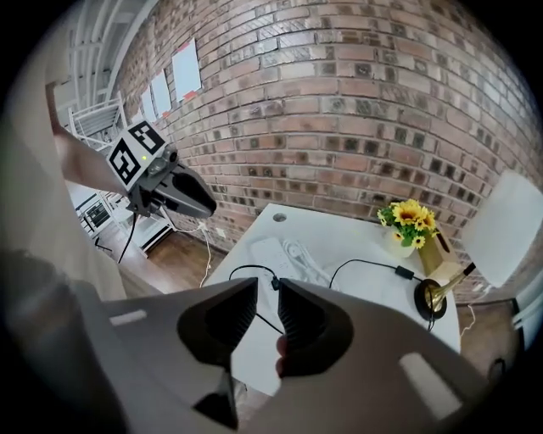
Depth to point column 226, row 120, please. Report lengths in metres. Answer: 0.463 metres
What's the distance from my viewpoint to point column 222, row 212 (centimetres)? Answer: 87.5 centimetres
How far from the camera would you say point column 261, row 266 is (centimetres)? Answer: 33.7 centimetres
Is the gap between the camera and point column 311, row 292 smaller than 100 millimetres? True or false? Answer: true
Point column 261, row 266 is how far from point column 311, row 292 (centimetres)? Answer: 28.0 centimetres
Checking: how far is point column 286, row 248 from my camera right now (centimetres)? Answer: 37.7 centimetres
